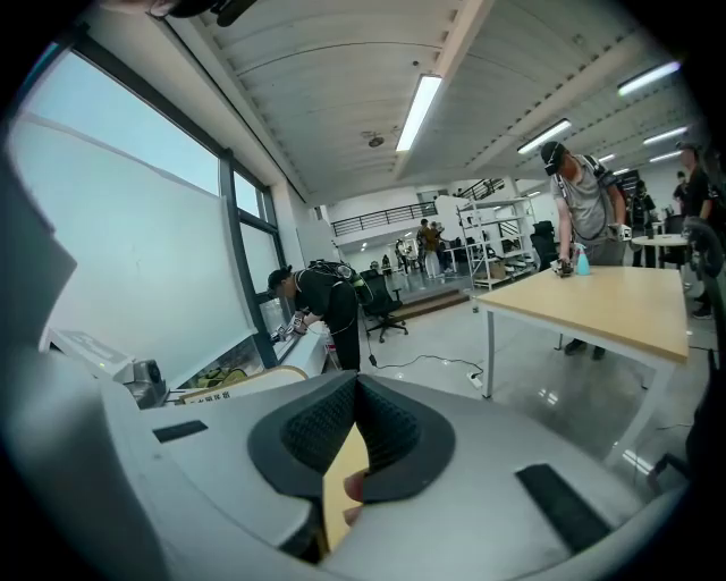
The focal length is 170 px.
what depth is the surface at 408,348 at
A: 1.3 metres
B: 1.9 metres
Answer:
B
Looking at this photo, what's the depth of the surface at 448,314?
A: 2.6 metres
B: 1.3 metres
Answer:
A
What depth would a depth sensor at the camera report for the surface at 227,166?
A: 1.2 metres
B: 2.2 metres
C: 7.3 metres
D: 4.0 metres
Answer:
A
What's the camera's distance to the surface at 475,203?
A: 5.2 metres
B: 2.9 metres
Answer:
B
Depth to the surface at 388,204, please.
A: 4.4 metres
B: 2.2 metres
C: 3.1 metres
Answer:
A
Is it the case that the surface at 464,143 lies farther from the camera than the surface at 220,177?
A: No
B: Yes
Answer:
B
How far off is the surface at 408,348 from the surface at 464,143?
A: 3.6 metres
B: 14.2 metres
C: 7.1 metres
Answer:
A
